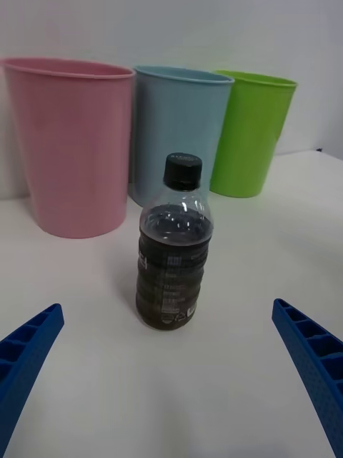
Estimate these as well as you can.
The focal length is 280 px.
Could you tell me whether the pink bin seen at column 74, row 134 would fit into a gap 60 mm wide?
No
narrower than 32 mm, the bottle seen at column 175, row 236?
No
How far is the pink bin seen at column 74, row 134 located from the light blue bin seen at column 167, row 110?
~146 mm
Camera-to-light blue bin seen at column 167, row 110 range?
~410 mm
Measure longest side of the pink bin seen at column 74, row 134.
~262 mm
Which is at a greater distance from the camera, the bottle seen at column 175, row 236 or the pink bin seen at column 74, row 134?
The pink bin
